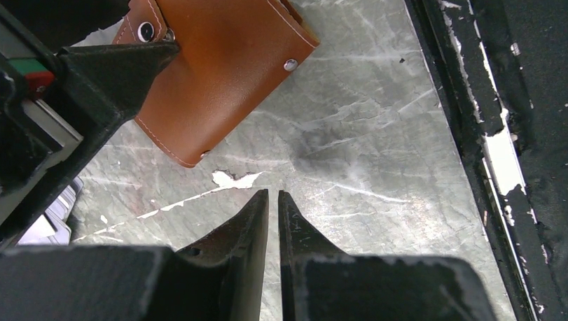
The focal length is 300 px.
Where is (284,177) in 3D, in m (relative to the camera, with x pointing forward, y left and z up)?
(0.175, 0.000, -0.010)

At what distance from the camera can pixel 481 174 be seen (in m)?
0.139

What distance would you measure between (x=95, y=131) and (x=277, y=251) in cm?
14.0

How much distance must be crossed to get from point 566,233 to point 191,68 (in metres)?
0.192

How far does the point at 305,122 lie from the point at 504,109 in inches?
3.49

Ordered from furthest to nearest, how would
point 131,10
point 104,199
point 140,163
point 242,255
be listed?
point 104,199, point 140,163, point 131,10, point 242,255

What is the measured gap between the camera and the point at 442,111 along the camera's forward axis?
13.6 cm

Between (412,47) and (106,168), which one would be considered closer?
(412,47)

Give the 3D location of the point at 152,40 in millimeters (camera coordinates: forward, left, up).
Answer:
(148, 64, 59)

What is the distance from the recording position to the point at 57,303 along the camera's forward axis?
30 millimetres

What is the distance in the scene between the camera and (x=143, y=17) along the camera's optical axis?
148 millimetres

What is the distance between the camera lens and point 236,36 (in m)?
0.141

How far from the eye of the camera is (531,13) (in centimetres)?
11.3

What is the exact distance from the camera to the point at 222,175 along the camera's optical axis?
0.189 m

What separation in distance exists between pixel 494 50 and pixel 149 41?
0.155 meters

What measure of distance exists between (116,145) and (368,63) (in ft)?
0.578

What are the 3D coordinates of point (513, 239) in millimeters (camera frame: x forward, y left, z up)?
(143, -110, -38)

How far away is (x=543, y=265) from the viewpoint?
0.464 feet

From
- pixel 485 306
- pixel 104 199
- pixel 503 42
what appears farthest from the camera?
pixel 104 199

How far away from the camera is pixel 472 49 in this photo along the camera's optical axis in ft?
0.404

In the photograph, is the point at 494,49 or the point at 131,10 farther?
the point at 131,10

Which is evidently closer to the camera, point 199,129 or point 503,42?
point 503,42

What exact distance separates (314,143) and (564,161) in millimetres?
108
